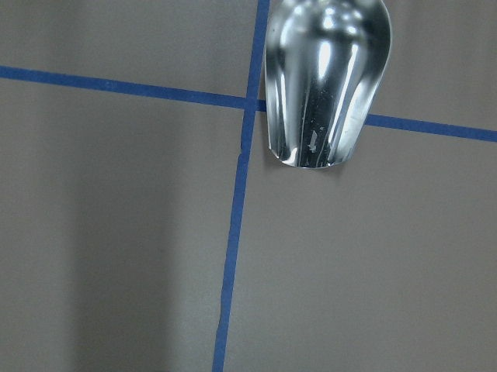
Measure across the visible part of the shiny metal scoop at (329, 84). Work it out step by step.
Actual span ≈ 8.9 cm
Edge pixels: (265, 84), (379, 84)
Apparent span = 379 - 265 = 114 px
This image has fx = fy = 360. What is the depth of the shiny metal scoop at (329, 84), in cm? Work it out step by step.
Distance = focal length × actual span / apparent span = 360 × 8.9 / 114 = 28.1 cm
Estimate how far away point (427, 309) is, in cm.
33.7
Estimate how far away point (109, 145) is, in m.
0.31
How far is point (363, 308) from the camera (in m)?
0.33
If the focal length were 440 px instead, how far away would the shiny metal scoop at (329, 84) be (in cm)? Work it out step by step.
Distance = focal length × actual span / apparent span = 440 × 8.9 / 114 = 34.4 cm
